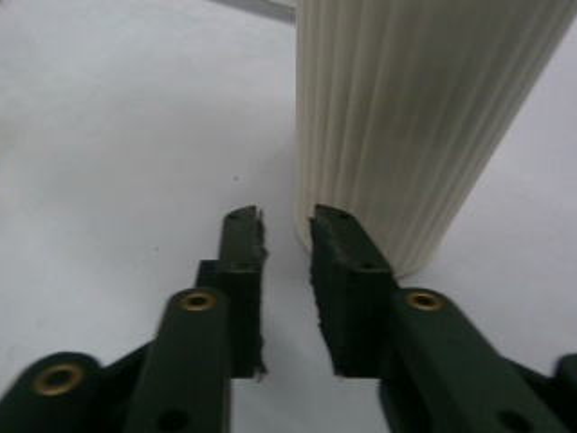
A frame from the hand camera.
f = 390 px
### Find the distance between the surface at (x=264, y=55) and the surface at (x=273, y=112).
(A) 5 cm (B) 3 cm
A

### How far is the surface at (x=273, y=112) from where the picture was taken?
(A) 39 cm (B) 20 cm
B

### what is distance of the surface at (x=264, y=55) to the camera
(A) 22 cm (B) 47 cm
A

### the depth at the surface at (x=397, y=314)?
(A) 7 cm (B) 4 cm
A

### What is the direct line distance between the surface at (x=397, y=314) and the surface at (x=145, y=230)?
(A) 7 cm (B) 40 cm (C) 12 cm (D) 22 cm
C

### please estimate depth for the surface at (x=567, y=289)
(A) 29 cm (B) 14 cm
B

### What's the camera's distance to the surface at (x=134, y=202)?
(A) 17 cm (B) 32 cm (C) 9 cm
A

